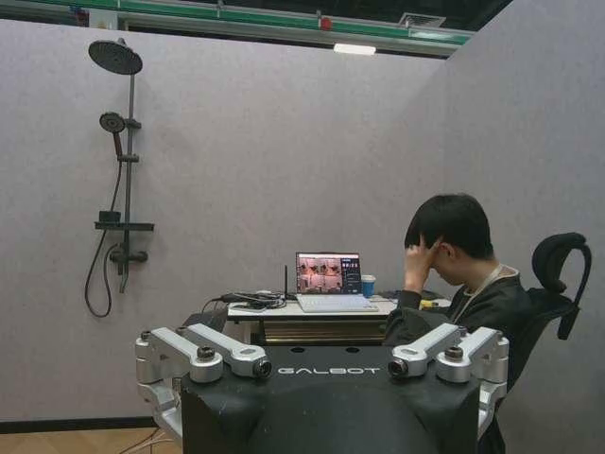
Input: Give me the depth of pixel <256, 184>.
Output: I'd say 2129mm.
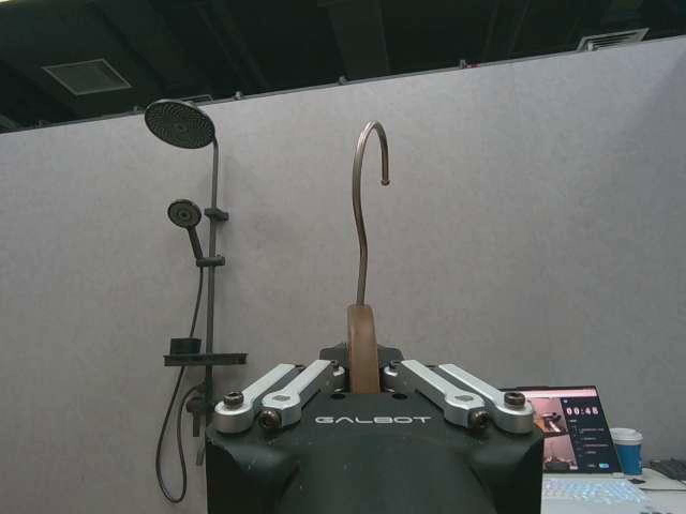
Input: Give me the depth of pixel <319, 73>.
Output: I'd say 4630mm.
